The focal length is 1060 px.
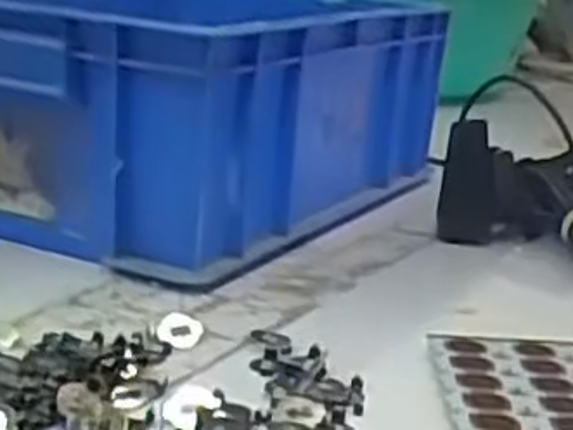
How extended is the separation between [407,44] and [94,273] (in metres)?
0.27

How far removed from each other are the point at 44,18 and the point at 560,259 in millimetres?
300

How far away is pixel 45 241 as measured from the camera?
0.56m

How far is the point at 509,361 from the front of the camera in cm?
44.1

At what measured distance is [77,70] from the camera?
51.4 cm

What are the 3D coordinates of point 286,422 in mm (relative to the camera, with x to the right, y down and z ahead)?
(0, 75, 385)

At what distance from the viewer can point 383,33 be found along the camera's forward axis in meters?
0.65

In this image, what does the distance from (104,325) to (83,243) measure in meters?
0.09

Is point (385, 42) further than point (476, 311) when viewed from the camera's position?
Yes

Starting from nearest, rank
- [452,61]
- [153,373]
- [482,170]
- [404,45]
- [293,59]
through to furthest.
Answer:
[153,373], [293,59], [482,170], [404,45], [452,61]

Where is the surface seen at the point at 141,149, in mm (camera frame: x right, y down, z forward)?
(-70, -31, 519)

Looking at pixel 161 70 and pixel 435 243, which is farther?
pixel 435 243

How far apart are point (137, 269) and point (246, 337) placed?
0.09 metres

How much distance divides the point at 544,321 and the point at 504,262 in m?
0.08

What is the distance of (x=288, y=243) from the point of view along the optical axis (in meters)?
0.59

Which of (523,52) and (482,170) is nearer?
(482,170)

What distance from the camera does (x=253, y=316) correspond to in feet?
1.62

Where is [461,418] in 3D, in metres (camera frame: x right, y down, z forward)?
(0.064, 0.075, 0.387)

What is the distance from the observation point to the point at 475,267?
59.4 cm

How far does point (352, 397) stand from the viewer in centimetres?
41.3

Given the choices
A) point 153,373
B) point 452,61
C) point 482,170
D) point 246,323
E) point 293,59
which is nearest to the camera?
point 153,373

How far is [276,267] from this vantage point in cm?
56.2

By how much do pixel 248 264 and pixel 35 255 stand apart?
11.1 cm
